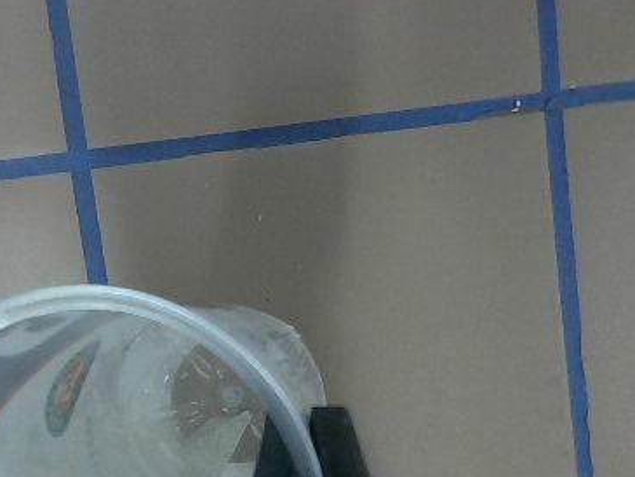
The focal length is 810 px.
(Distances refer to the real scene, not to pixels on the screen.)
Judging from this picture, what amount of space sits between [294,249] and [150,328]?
162mm

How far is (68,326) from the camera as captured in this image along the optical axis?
20.5cm

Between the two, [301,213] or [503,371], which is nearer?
[301,213]

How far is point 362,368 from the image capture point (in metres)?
0.431

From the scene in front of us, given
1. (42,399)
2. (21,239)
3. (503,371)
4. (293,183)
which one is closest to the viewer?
(42,399)

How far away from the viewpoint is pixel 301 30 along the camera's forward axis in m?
0.414

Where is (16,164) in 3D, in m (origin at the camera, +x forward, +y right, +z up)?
(0.387, -0.147, 0.036)

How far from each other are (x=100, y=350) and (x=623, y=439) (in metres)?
0.341

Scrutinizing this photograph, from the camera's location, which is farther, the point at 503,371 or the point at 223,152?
the point at 503,371

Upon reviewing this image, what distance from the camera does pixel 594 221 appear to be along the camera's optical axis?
455 millimetres

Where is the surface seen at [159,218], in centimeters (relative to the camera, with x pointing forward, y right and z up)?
(40.3, -7.9, 1.0)

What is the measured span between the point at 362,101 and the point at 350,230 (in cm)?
6.6

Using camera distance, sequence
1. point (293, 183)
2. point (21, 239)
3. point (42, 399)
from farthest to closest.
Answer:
point (293, 183) → point (21, 239) → point (42, 399)

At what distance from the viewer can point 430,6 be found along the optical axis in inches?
16.84

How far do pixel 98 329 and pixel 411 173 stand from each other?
243 millimetres

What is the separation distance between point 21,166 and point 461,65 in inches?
9.05

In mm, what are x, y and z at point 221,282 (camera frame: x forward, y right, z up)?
(412, -49, -23)

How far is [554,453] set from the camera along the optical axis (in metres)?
0.458

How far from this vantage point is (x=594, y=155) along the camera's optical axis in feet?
1.484

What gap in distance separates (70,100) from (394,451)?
247 millimetres

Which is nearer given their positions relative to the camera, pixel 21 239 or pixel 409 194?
pixel 21 239

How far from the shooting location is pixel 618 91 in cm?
45.1

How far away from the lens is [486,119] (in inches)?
17.21
